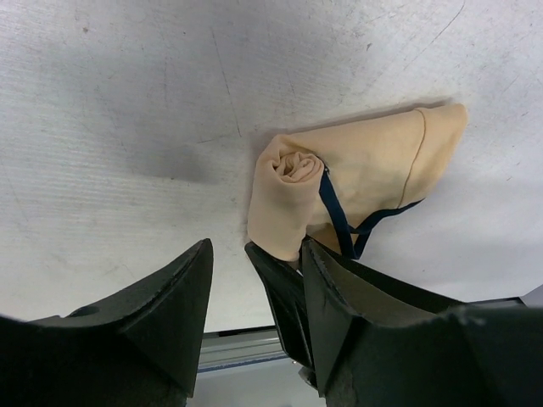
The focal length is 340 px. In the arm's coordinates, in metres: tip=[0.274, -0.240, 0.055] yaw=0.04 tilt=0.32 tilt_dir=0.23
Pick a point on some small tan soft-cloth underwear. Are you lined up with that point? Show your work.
Small tan soft-cloth underwear: pixel (385, 161)
Spot straight below the gripper: (236, 183)
Gap right in the picture ≈ 0.080 m
Gap up in the picture ≈ 0.005 m
Picture right, in the arm's axes = (cos(yaw), sin(yaw)) = (cos(0.04), sin(0.04)) = (0.999, 0.040)
Picture up, in the arm's axes = (-sin(yaw), cos(yaw)) = (-0.040, 0.999)
Move = gap right × picture right + gap up × picture up = 0.080 × (0.999, 0.040) + 0.005 × (-0.040, 0.999) = (0.080, 0.008) m
New position = tip + move = (0.274, -0.240) + (0.080, 0.008) = (0.354, -0.232) m
Length of the move = √(0.080² + 0.008²) = 0.080 m
Lined up (within 0.02 m)? 0.080 ≥ 0.02, so no
